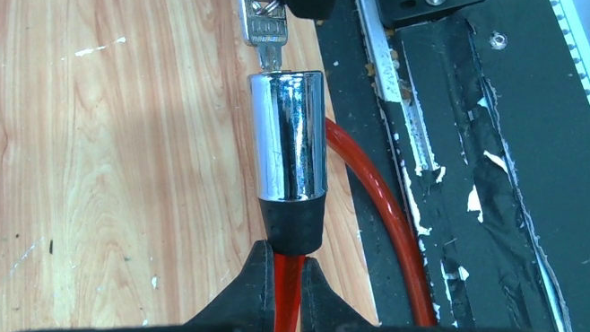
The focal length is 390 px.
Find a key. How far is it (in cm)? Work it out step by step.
Pixel: (262, 26)
Edges: (243, 34), (286, 31)
Size in the image = √((286 - 243)² + (34 - 31)²) = 43 px
Physical size ≈ 1.3 cm
Distance from the camera = focal length × physical size / size in the image = 390 × 1.3 / 43 = 11.8 cm
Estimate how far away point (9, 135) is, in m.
0.29
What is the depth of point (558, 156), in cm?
22.6
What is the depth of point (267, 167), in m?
0.12
